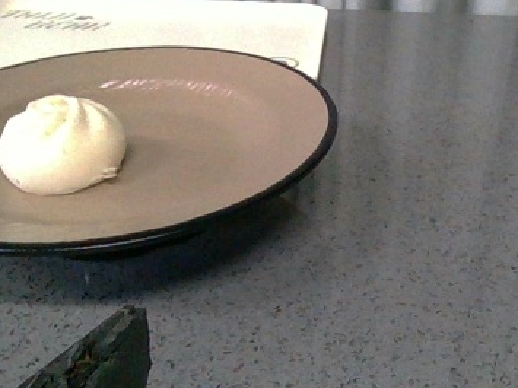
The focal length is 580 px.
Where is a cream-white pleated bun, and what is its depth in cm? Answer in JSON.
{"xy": [60, 145], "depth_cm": 26.2}
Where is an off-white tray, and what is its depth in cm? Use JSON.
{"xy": [31, 32], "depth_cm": 59.7}
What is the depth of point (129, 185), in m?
0.283
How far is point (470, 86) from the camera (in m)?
0.484
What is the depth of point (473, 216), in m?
0.310
